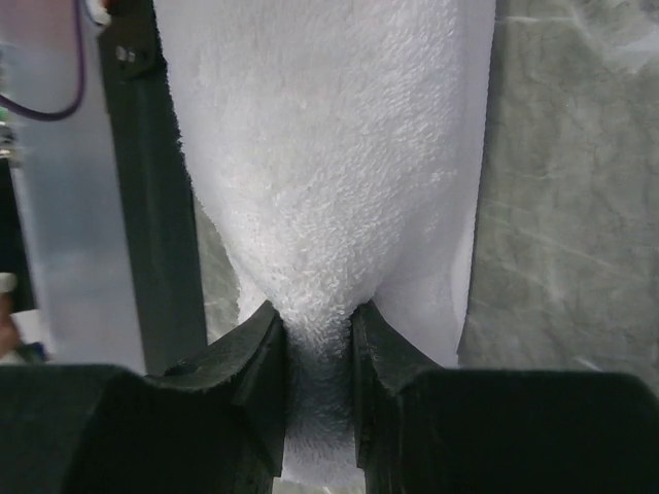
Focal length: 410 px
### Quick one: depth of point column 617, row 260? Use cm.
Approximately 12.8 cm.

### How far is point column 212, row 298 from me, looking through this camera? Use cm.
Approximately 29.8 cm.

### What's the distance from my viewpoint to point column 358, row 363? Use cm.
Approximately 9.3 cm.

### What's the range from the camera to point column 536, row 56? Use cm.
Approximately 13.4 cm.

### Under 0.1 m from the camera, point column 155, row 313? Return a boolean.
False

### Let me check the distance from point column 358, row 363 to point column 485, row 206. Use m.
Approximately 0.089 m.

